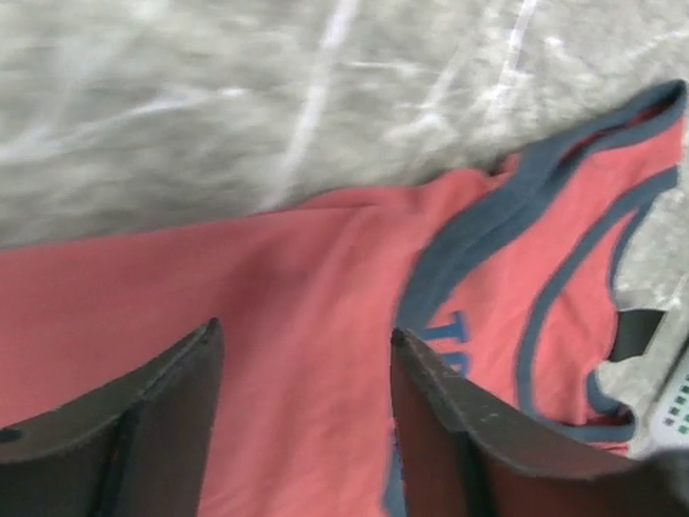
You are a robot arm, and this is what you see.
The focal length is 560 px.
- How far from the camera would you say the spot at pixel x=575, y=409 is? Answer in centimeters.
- 39.8cm
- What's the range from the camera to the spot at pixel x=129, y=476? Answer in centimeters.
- 7.9cm
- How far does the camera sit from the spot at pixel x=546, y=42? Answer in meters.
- 0.285m
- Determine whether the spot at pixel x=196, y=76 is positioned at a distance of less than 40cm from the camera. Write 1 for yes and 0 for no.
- 1
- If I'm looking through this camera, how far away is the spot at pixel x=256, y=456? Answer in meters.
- 0.237m
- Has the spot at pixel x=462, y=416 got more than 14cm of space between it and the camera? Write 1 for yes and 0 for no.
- 0
